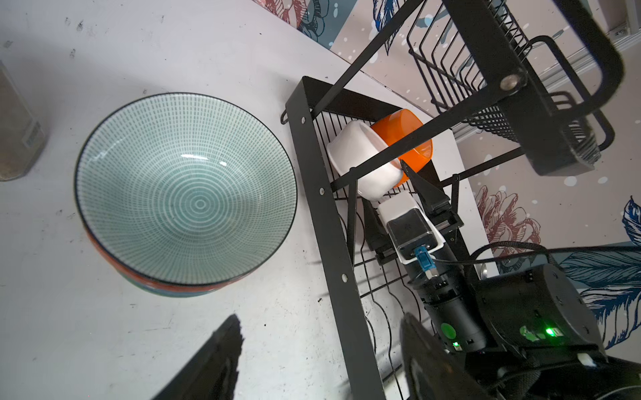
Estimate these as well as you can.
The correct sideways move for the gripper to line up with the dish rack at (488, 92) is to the right.
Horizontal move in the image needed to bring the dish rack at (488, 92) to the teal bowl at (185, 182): left.
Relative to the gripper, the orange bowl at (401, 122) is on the right.
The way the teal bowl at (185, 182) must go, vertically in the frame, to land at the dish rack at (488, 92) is up.
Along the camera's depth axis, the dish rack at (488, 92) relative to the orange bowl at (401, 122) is closer.
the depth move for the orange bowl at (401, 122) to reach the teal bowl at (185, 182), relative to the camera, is closer
